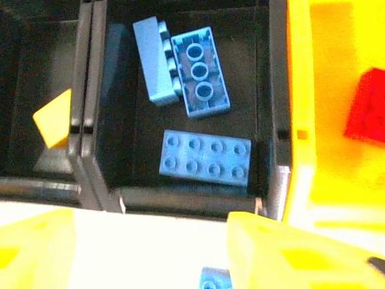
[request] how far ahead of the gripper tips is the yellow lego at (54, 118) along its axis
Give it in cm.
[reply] 15.1 cm forward.
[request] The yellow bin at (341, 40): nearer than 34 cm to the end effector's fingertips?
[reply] yes
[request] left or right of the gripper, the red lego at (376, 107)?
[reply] Right for the red lego at (376, 107).
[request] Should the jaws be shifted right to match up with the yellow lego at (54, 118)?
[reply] no
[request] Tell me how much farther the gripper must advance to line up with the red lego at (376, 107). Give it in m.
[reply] Looks like 0.118 m.
